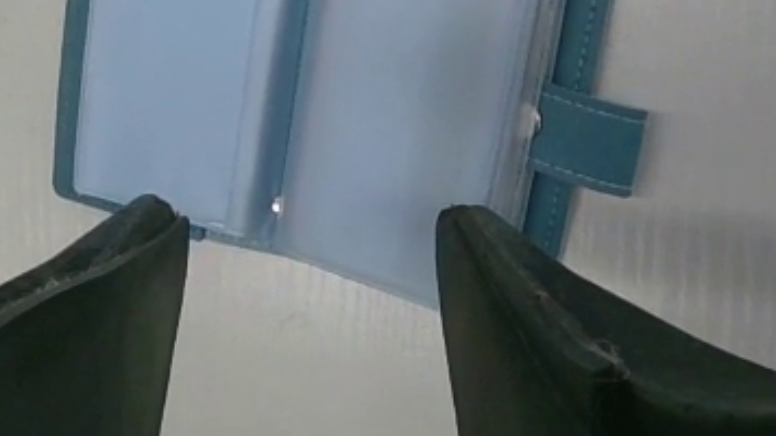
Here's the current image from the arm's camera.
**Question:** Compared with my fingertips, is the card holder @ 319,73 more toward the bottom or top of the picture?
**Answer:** top

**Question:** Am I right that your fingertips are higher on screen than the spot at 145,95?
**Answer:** no

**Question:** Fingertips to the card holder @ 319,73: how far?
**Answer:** roughly 8.8 cm

